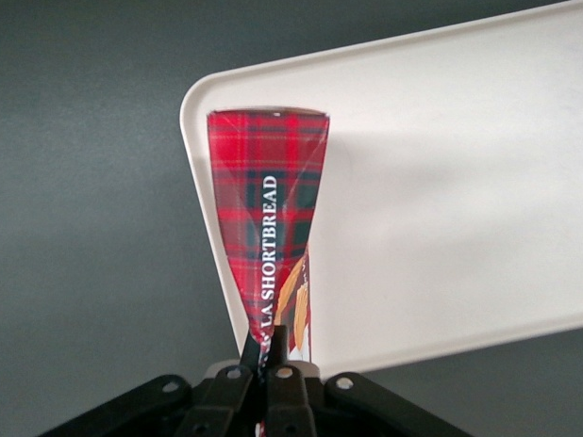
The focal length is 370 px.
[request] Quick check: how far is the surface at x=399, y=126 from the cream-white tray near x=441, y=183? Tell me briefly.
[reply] Just about 5.9 centimetres.
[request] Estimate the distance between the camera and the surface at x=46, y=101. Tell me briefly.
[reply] About 28.3 centimetres.
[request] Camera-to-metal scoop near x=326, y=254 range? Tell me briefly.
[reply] I can't find the metal scoop in this picture.
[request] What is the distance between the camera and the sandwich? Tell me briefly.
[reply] I can't see the sandwich here.
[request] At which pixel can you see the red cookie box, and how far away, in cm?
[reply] x=270, y=211, 11.7 centimetres
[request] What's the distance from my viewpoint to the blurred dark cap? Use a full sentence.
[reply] No blurred dark cap in view, so I can't say.
